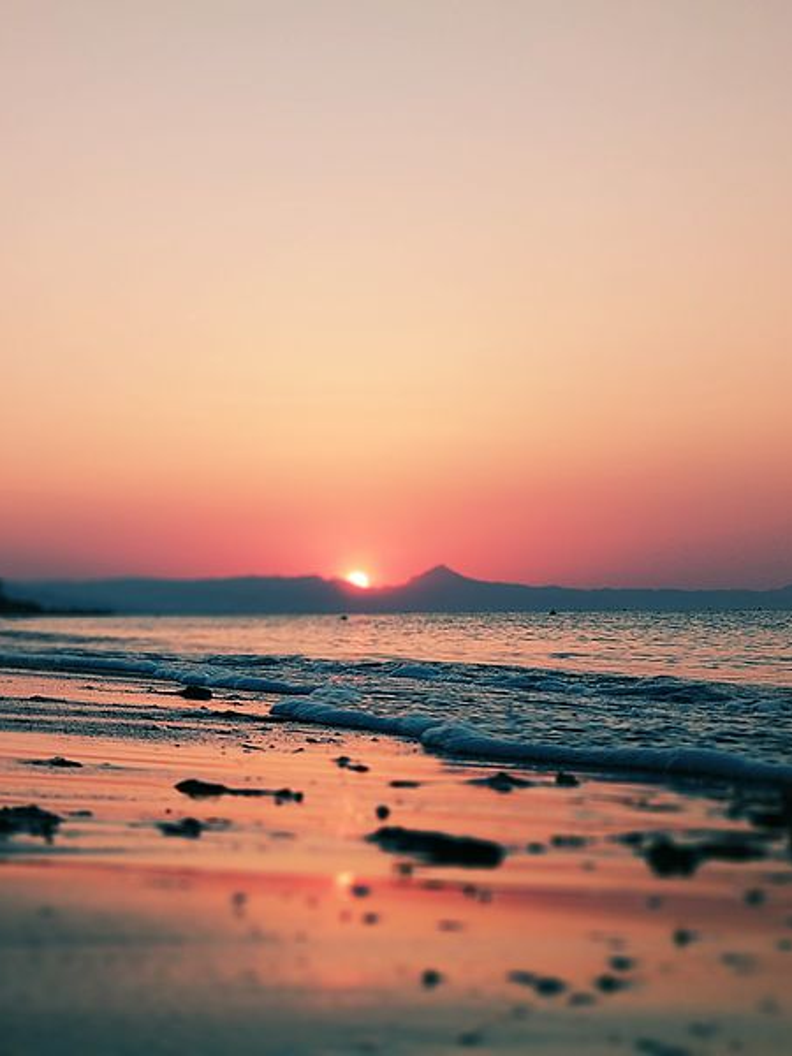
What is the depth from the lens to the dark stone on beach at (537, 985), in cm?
664.1
